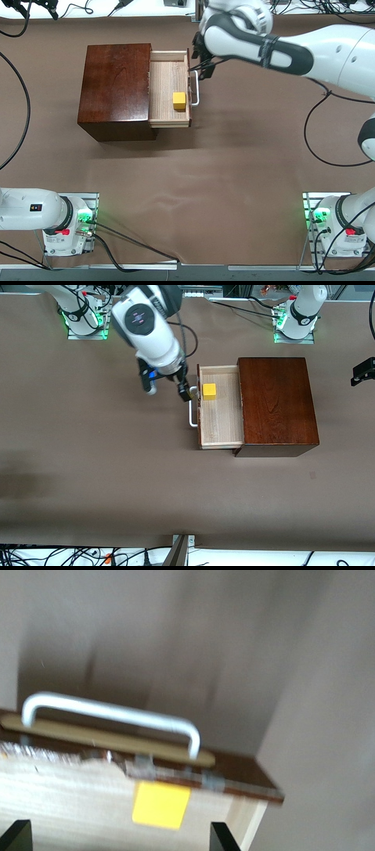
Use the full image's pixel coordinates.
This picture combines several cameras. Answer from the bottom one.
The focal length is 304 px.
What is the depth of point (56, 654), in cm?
40.0
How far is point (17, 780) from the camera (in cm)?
33.8
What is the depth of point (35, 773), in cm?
33.4
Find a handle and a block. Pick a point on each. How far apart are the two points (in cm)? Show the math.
Handle: at (111, 712), depth ≈ 27.7 cm
Block: at (161, 805), depth ≈ 29.7 cm
Difference across the image ≈ 10.2 cm
Depth difference = 29.7 - 27.7 = 2.0 cm
Distance = √(difference across the image² + depth difference²) = √(10.2² + 2.0²) = 10.4 cm
